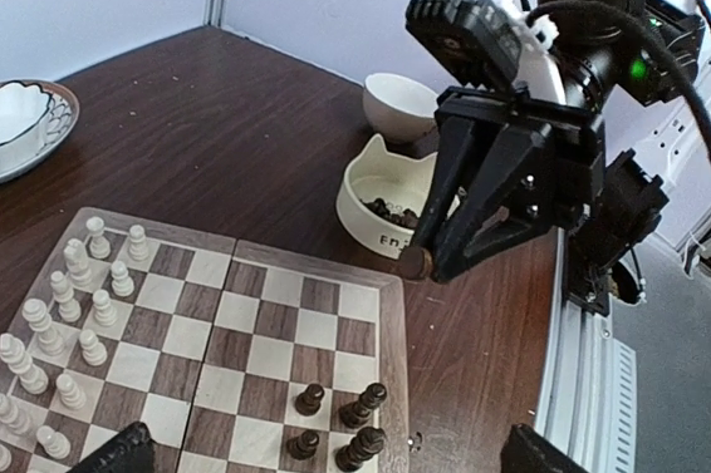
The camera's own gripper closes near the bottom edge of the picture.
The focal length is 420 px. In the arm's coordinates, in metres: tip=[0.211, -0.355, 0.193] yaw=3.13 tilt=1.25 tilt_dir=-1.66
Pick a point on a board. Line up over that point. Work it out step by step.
Board: pixel (229, 325)
Where the gripper would land: below the picture
Error right in the picture: about -0.039 m
Error up in the picture: about 0.133 m
Picture right, in the arm's axes = (cos(yaw), sin(yaw)) = (cos(3.13), sin(3.13)) = (-1.000, 0.012)
Picture up, in the arm's axes = (-sin(yaw), cos(yaw)) = (-0.012, -1.000)
Move = error right * picture right + error up * picture up = -0.039 * (-1.000, 0.012) + 0.133 * (-0.012, -1.000) = (0.037, -0.133) m
Goal = tip + move = (0.211, -0.355) + (0.037, -0.133) = (0.248, -0.488) m
Length of the move = sqrt(0.037^2 + (-0.133)^2) = 0.138 m
Lined up before moving (within 0.02 m)? 0.138 >= 0.02, so no
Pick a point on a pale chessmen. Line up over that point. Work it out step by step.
Pale chessmen: pixel (97, 246)
Where the gripper would land: below the picture
Error right in the picture: about -0.150 m
Error up in the picture: about 0.171 m
Picture right, in the arm's axes = (cos(yaw), sin(yaw)) = (cos(3.13), sin(3.13)) = (-1.000, 0.012)
Picture up, in the arm's axes = (-sin(yaw), cos(yaw)) = (-0.012, -1.000)
Move = error right * picture right + error up * picture up = -0.150 * (-1.000, 0.012) + 0.171 * (-0.012, -1.000) = (0.148, -0.173) m
Goal = tip + move = (0.211, -0.355) + (0.148, -0.173) = (0.359, -0.528) m
Length of the move = sqrt(0.148^2 + (-0.173)^2) = 0.228 m
Lined up before moving (within 0.02 m)? 0.228 >= 0.02, so no
